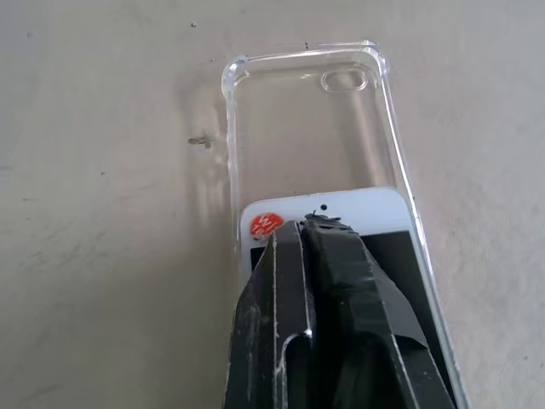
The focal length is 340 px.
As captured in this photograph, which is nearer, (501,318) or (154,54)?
(501,318)

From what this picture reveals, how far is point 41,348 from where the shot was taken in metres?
0.100

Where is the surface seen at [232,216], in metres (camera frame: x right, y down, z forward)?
(-0.012, 0.004, 0.113)

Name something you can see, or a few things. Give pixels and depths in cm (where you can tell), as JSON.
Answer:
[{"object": "small red sticker", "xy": [265, 223], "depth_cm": 10.2}, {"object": "clear plastic phone case", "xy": [298, 129]}]

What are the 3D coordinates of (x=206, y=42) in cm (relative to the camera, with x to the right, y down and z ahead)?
(-2.5, -6.4, 13.3)

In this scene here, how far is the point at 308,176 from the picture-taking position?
11.7cm

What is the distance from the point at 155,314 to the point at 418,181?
0.096m

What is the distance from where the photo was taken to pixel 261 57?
12.9 cm

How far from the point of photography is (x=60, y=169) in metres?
0.119

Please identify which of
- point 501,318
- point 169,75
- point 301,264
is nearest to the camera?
point 301,264

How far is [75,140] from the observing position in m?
0.122

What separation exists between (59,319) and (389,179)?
115 mm

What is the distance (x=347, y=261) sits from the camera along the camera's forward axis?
0.067 meters

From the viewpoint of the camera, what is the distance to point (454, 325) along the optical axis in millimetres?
100

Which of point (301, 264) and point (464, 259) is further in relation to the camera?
point (464, 259)

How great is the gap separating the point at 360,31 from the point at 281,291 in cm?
11.3

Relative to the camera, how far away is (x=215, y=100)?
0.125 meters
